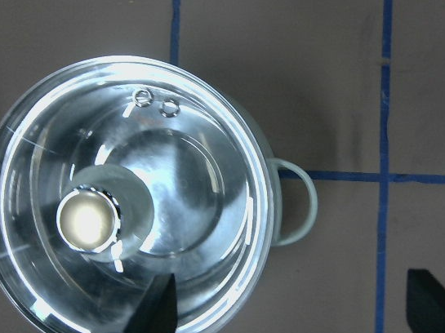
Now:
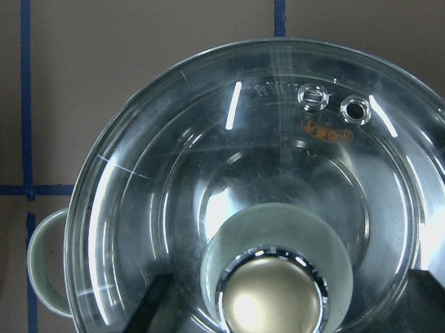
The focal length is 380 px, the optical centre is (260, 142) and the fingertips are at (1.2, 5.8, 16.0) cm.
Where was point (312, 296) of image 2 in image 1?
[112, 219]
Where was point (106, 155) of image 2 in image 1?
[13, 128]
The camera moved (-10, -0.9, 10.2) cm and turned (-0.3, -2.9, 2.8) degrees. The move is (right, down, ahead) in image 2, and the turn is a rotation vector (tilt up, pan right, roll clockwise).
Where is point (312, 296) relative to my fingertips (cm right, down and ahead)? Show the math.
In image 1: (112, 219)
Lens distortion: small
Corrected for the turn = (112, 219) rotated by (0.3, 2.9, -2.8) degrees = (138, 222)
Shift in x = 138 - 312 = -174 px
Pixels from centre = 138 - 260 = -122 px
Depth = (focal length * move right - pixels from centre * move ahead) / shift = (380 * (-10) - (-122) * 10.2) / (-174) = (-3800 - (-1244.4)) / (-174) = -2555.6 / (-174) = 14.7 cm
Right of the camera = (x - centre x) * depth / focal length = (312 - 260) * 14.7 / 380 = 2.0 cm
Down from the camera = (y - centre y) * depth / focal length = (296 - 142) * 14.7 / 380 = 6.0 cm
Offset = (right, down, depth) - fingertips = (2.0, 6.0, 14.7) - (1.2, 5.8, 16.0) = (0.8, 0.2, -1.3) cm
Would closing now pinch that exact spot? yes
